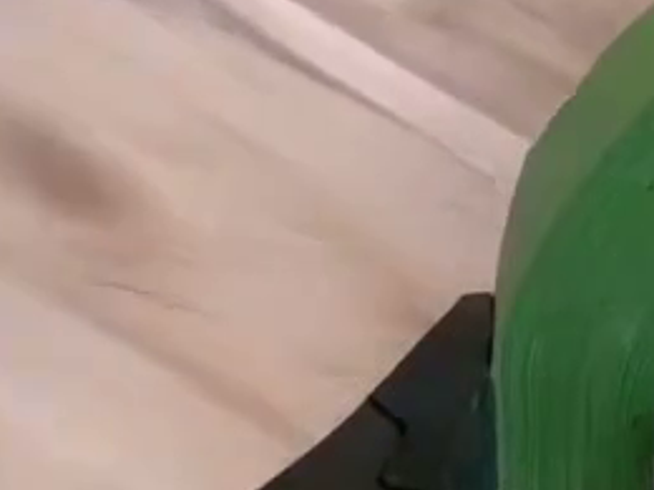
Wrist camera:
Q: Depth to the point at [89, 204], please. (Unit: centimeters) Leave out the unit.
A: 21.7
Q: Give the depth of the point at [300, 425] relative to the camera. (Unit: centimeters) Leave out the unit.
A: 21.1
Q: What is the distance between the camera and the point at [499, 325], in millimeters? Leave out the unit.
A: 81
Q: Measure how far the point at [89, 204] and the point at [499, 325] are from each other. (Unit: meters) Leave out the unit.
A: 0.156
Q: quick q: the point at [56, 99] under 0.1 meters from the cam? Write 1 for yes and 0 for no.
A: 0
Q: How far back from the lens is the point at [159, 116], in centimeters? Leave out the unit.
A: 20.3
